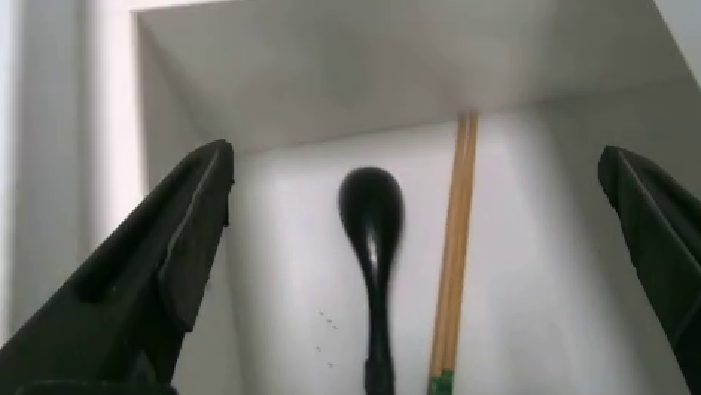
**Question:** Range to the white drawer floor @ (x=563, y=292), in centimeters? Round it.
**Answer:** 29 centimeters

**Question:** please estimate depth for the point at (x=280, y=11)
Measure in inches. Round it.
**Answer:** 7 inches

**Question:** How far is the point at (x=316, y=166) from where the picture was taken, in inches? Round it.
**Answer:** 12 inches

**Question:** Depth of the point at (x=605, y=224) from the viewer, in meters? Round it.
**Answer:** 0.30 meters

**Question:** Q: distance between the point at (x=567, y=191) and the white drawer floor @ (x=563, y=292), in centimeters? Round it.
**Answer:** 7 centimeters

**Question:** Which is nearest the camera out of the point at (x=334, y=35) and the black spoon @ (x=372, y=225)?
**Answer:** the point at (x=334, y=35)

